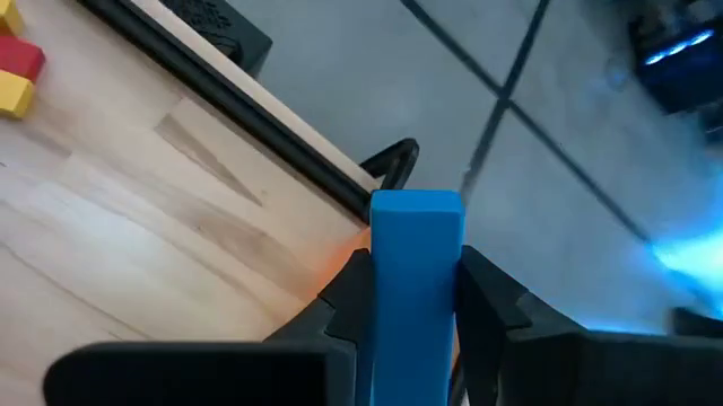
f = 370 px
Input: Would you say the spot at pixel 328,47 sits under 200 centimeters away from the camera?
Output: yes
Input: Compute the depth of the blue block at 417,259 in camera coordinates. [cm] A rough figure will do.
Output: 10 centimeters
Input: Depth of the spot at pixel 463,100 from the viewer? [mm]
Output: 1719 millimeters
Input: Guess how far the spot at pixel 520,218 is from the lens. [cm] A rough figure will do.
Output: 174 centimeters
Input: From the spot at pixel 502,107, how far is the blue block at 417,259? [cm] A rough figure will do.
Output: 194 centimeters
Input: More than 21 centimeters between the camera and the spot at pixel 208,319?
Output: yes
